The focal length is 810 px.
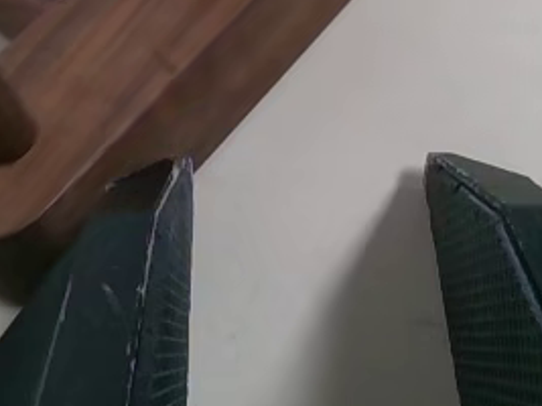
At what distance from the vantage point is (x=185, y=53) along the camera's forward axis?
0.103m

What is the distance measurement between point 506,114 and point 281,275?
0.040 meters

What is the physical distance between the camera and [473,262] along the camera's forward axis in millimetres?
92

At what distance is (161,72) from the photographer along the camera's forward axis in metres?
0.102

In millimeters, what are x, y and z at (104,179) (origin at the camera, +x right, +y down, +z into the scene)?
(-21, -3, 100)

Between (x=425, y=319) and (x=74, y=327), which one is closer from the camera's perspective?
(x=74, y=327)

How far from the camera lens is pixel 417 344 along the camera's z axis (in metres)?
0.098

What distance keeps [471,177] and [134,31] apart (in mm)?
48

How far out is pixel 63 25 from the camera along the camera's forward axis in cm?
11.3

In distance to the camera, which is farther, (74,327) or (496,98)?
(496,98)

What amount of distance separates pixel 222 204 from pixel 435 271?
0.099ft

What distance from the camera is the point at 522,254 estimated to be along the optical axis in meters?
0.079

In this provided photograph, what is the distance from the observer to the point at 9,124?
9.6cm

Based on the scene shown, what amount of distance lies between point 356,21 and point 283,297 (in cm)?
4.9

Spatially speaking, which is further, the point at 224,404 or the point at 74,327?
the point at 224,404

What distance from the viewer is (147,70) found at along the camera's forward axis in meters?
0.103

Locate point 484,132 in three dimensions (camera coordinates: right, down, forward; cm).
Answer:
(3.0, -1.0, 11.3)

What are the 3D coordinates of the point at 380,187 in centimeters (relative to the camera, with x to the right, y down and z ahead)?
(1.5, -0.2, 11.1)

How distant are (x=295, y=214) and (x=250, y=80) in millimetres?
21

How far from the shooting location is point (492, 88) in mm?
117
